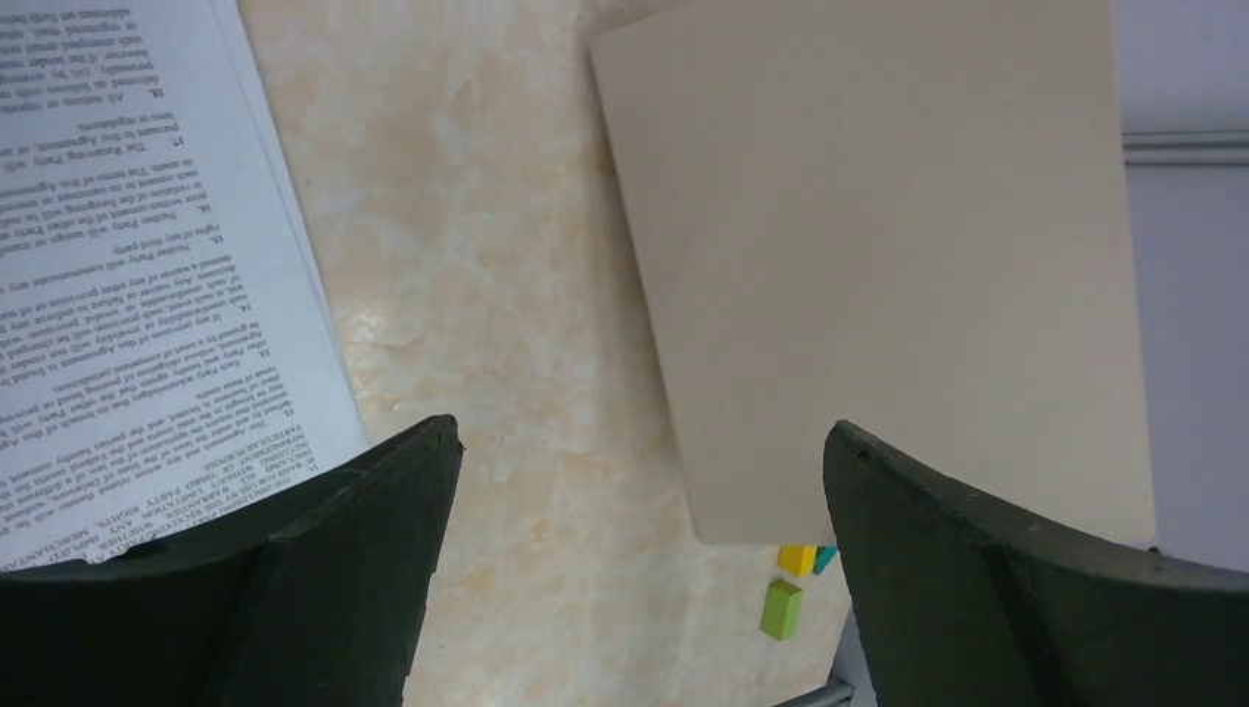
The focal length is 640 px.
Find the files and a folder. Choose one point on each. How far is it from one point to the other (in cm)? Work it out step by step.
Files: pixel (134, 264), depth: about 24.1 cm
Folder: pixel (871, 251), depth: about 31.5 cm
Offset in the image plane: about 30.9 cm
Depth offset = 31.5 - 24.1 = 7.4 cm
Straight-line distance = sqrt(offset in the image plane^2 + depth offset^2) = sqrt(30.9^2 + 7.4^2) = 31.8 cm
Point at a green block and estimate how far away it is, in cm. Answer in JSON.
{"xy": [782, 609], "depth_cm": 62.9}
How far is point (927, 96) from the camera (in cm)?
28.4
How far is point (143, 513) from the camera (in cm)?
25.9
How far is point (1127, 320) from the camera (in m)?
0.280
